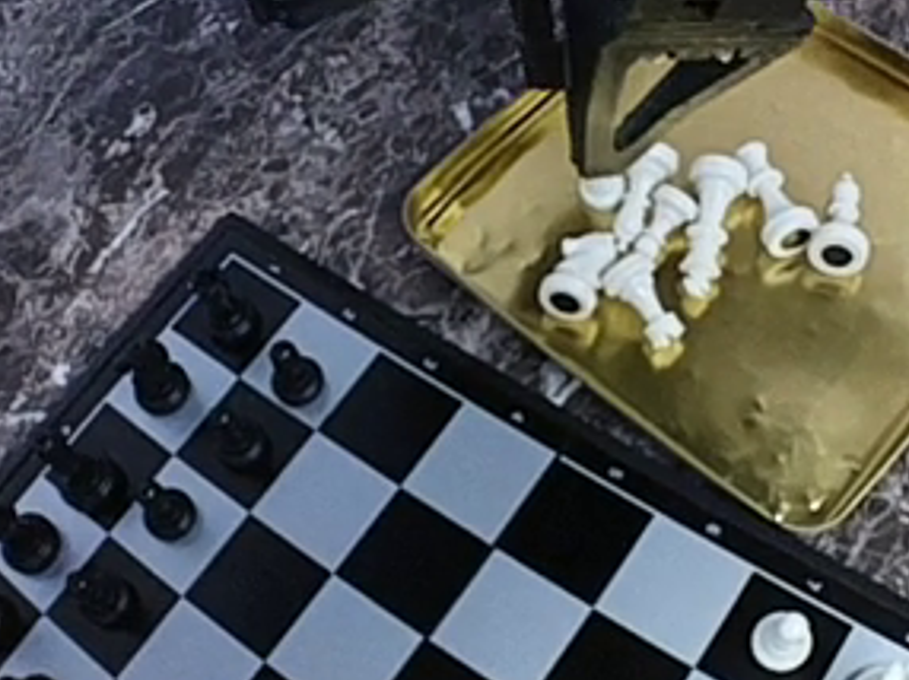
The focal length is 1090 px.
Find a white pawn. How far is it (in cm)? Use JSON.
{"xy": [567, 297], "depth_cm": 34.6}
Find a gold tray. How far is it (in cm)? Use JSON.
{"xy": [805, 379], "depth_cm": 32.5}
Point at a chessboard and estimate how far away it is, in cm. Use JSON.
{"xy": [297, 535], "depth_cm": 29.6}
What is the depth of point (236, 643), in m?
0.28
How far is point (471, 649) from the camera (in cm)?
27.4
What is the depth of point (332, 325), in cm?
33.3
